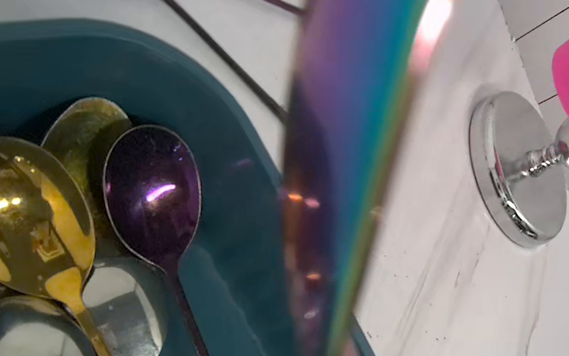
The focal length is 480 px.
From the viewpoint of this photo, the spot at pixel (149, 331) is 0.21m away.
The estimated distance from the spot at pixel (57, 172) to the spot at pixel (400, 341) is 0.22m.
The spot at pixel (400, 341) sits 0.31m from the camera.
